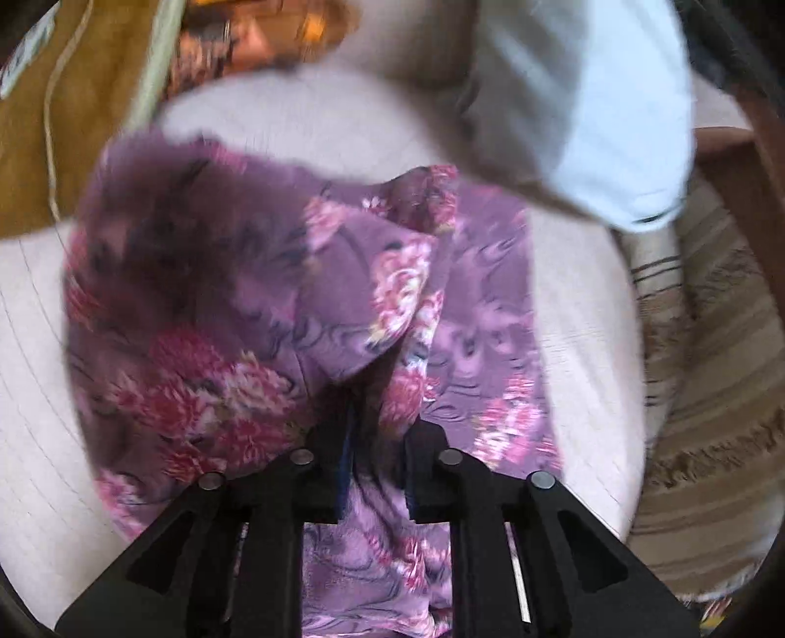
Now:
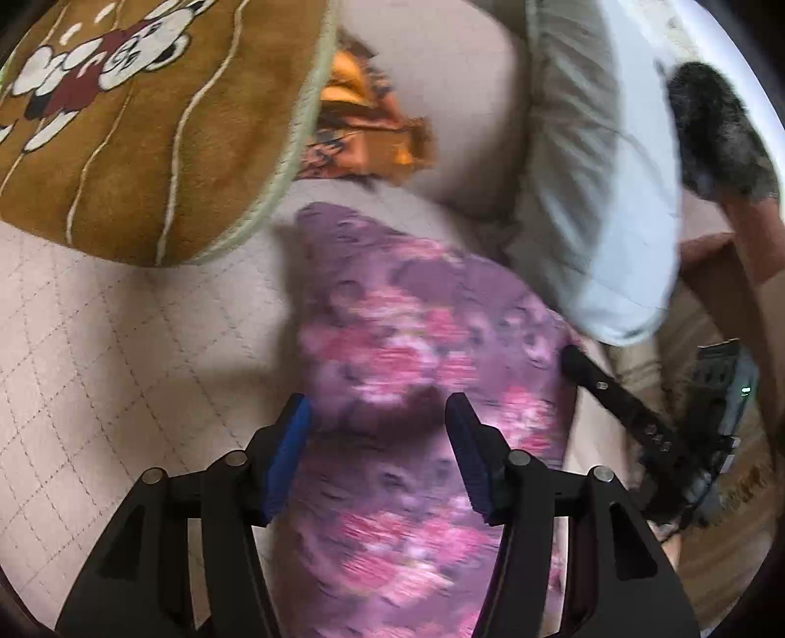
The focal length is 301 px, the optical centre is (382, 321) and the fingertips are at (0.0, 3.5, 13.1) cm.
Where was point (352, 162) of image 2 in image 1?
[250, 54]
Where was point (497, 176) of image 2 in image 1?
[448, 35]
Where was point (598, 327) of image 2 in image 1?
[601, 206]
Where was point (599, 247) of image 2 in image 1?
[583, 95]
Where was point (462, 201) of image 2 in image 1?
[414, 68]
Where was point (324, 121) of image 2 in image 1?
[205, 18]
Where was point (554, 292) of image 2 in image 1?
[533, 159]
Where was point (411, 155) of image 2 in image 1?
[326, 23]
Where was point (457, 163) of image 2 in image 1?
[393, 22]
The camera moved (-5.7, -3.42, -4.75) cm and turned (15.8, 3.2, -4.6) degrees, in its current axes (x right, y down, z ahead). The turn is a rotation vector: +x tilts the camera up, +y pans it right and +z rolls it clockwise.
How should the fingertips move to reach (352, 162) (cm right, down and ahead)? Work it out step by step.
Same point in image 1: (250, 54)
Lens distortion: too large to triangulate
Estimated depth ≈ 25.1 cm
Right of the camera ≈ -2.9 cm
Down from the camera ≈ -14.7 cm
Offset = (right, down, depth) − fingertips = (-2.9, -14.7, 25.1) − (0.0, 3.5, 13.1) = (-2.9, -18.2, 12.0) cm
Is that point where the fingertips would close? no
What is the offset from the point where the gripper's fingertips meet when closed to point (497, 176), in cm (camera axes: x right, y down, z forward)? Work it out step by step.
Same point in image 1: (448, 35)
Lens distortion: too large to triangulate
Estimated depth ≈ 27.0 cm
Right of the camera ≈ 11.9 cm
Down from the camera ≈ -14.9 cm
Offset = (right, down, depth) − fingertips = (11.9, -14.9, 27.0) − (0.0, 3.5, 13.1) = (11.9, -18.4, 13.9) cm
Is that point where the fingertips would close? no
